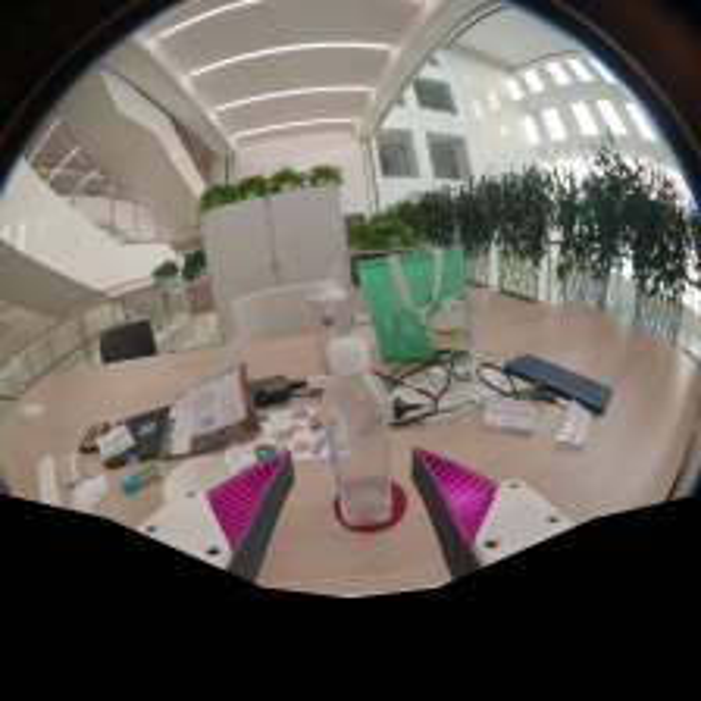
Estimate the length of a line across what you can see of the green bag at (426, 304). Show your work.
True span ≈ 23.1 cm
Edges: (370, 312), (466, 299)
Span in the image = sqrt((466 - 370)^2 + (312 - 299)^2) = 97 px
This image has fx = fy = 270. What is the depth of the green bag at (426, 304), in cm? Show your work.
Depth = focal length * true span / span in the image = 270 * 23.1 / 97 = 64.3 cm
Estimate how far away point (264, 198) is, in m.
2.462
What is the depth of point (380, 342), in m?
0.665
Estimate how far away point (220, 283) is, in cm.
270.7
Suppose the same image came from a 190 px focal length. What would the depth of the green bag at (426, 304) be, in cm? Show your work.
Depth = focal length * true span / span in the image = 190 * 23.1 / 97 = 45.2 cm
